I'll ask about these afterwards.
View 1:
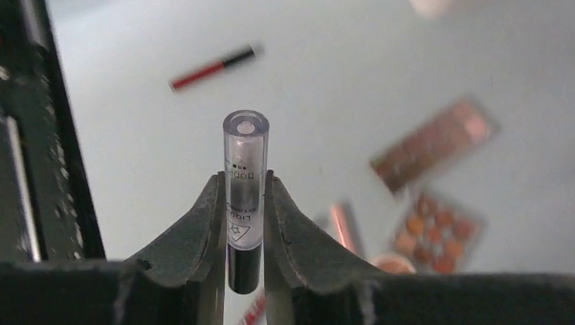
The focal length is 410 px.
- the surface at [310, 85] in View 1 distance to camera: 46.8 cm
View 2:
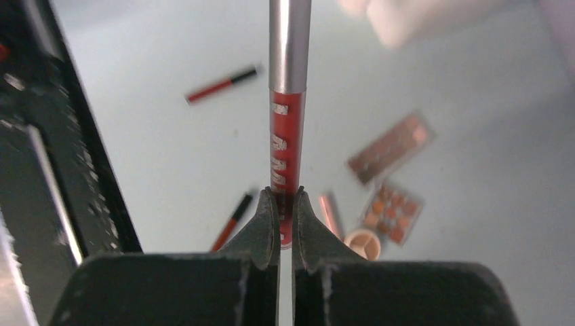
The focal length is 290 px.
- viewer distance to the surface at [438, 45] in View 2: 45.1 cm
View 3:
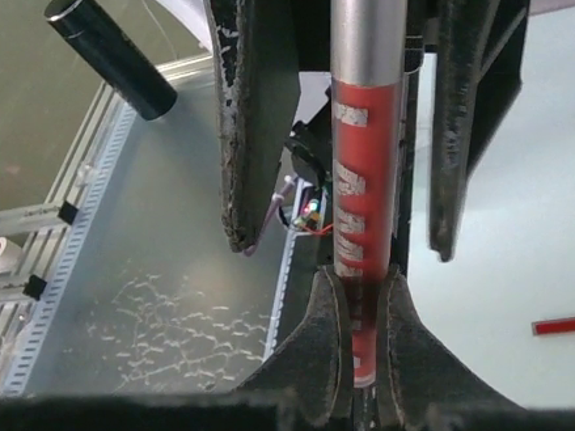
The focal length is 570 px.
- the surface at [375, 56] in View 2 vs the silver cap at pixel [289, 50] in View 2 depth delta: 34.6 cm
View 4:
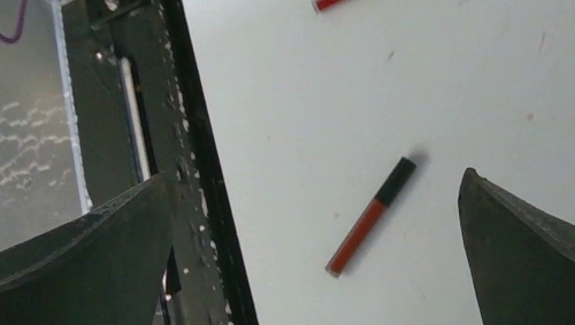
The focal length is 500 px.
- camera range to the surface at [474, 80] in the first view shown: 46.7 cm
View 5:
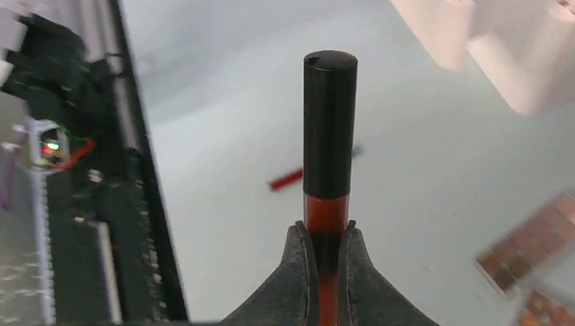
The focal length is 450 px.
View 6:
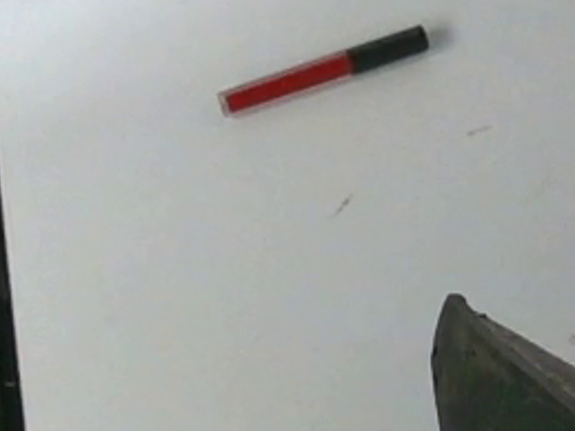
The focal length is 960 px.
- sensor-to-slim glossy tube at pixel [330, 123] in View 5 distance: 11.2 cm
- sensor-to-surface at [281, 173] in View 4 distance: 41.4 cm
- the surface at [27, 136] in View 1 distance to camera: 45.9 cm
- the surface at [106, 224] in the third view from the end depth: 10.4 cm
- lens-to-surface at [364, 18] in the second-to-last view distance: 61.6 cm
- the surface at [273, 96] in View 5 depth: 58.3 cm
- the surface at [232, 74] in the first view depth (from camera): 47.1 cm
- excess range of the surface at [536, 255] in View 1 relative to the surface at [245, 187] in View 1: 30.0 cm
